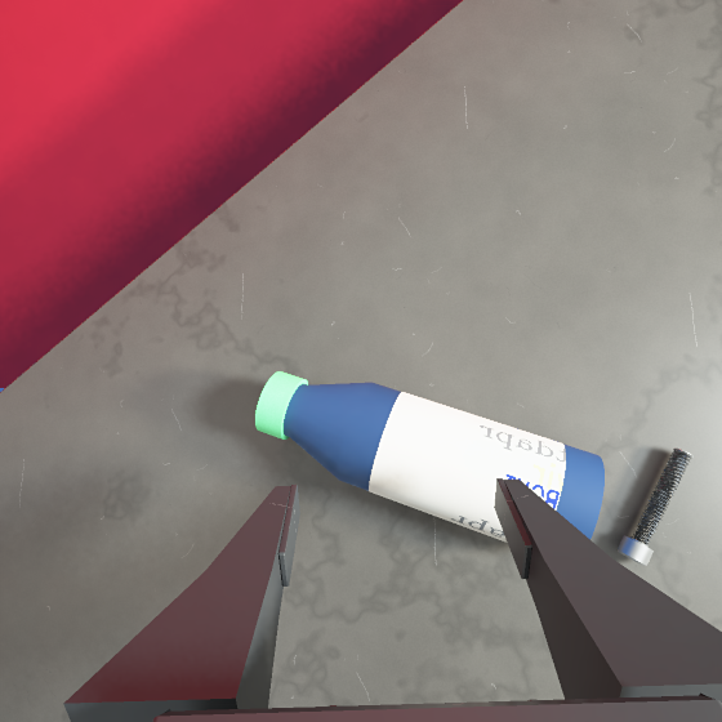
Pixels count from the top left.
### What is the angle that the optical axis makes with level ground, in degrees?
77°.

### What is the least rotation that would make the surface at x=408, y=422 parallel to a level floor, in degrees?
27°.

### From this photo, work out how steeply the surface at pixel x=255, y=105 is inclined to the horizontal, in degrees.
90°.

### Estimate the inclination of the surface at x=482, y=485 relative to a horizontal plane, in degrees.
9°.

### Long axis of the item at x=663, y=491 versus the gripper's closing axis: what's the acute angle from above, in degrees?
59°.

